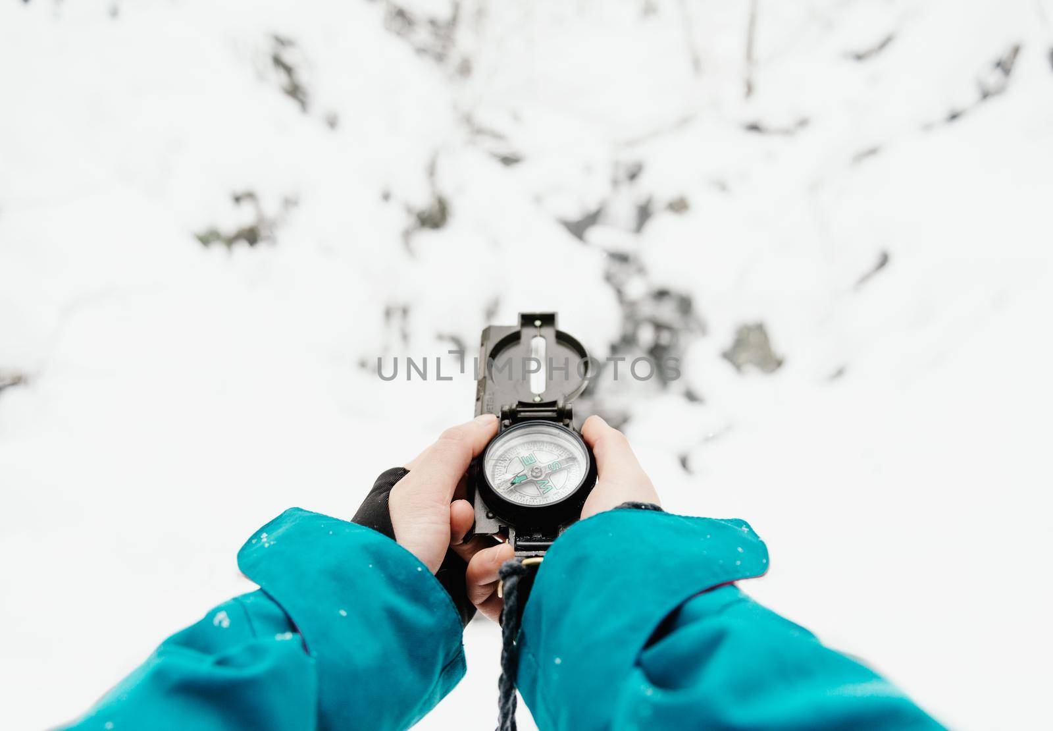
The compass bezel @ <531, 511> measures two inches across.
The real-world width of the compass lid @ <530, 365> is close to two inches.
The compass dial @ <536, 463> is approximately two inches in width.
